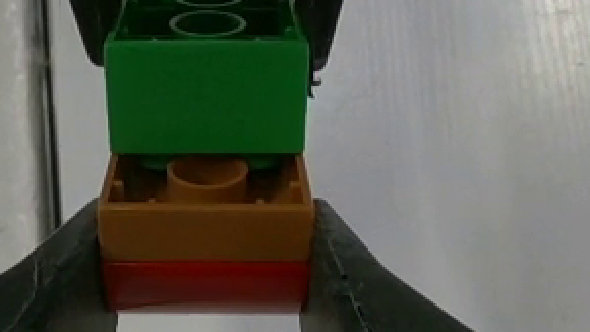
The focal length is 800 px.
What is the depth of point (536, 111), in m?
0.359
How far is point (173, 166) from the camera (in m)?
0.130
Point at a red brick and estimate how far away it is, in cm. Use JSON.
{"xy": [206, 284], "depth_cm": 12.4}
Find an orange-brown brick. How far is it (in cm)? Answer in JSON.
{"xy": [206, 212], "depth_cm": 11.8}
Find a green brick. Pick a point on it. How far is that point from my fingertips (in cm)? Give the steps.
Where the fingertips would meet: at (209, 215), depth: about 14.9 cm
Green brick: at (206, 70), depth: about 12.4 cm
Forward = object depth - fingertip depth = 12.4 - 14.9 = -2.5 cm
Right of the fingertips: about 0.0 cm
Down from the fingertips: about -2.6 cm
Total distance = sqrt(forward^2 + right^2 + down^2) = sqrt((-2.5)^2 + 0.0^2 + (-2.6)^2) = 3.6 cm
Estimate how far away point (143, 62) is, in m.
0.124
